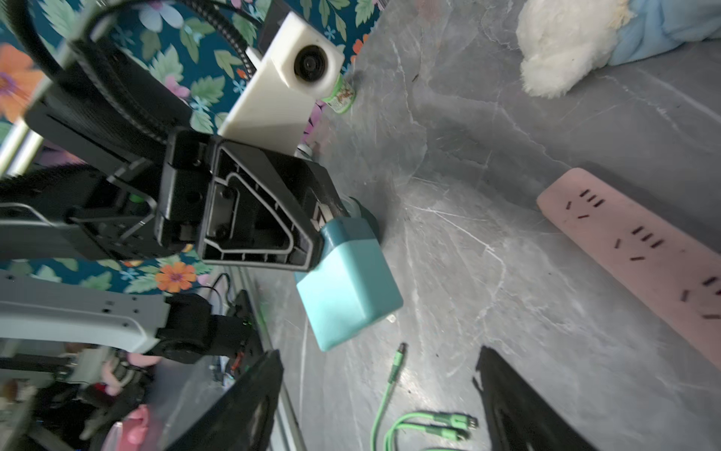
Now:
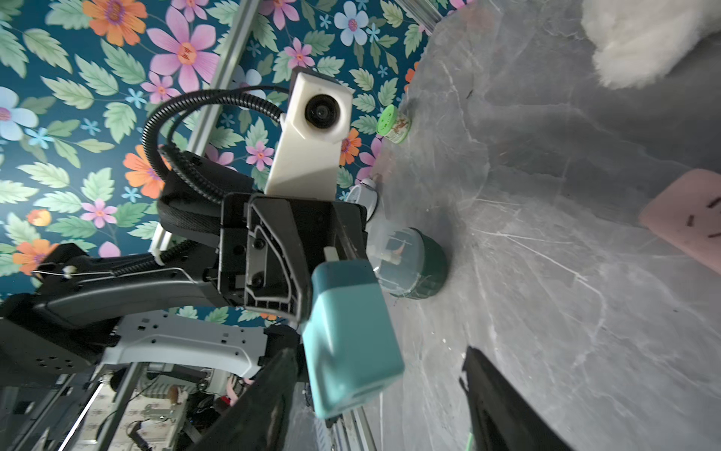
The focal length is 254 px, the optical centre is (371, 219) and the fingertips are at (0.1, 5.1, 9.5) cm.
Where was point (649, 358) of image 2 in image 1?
[529, 309]
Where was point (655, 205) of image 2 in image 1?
[547, 193]
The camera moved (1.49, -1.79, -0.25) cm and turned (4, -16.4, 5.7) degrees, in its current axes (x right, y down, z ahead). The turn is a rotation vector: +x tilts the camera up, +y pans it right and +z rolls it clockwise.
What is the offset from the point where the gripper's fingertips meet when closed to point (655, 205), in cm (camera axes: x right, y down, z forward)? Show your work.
Match in image 1: (547, 193)
Lens distortion: small
Corrected for the turn = (547, 193) rotated by (-4, 16.4, -5.7) degrees = (679, 179)
Disparity in y = 179 - 205 = -26 px
Pixels from centre = 179 - 219 = -40 px
Depth = (focal length × move down - pixels from centre × move ahead) / disparity = (254 × (-1.79) - (-40) × (-0.25)) / (-26) = (-454.66 - 10) / (-26) = -464.66 / (-26) = 17.9 cm
Right of the camera = (x - centre x) × depth / focal length = (655 - 371) × 17.9 / 254 = 20.0 cm
Down from the camera = (y - centre y) × depth / focal length = (205 - 219) × 17.9 / 254 = -1.0 cm
Offset = (right, down, depth) - fingertips = (20.0, -1.0, 17.9) - (0.1, 5.1, 9.5) = (19.9, -6.1, 8.4) cm
Between the fingers? no
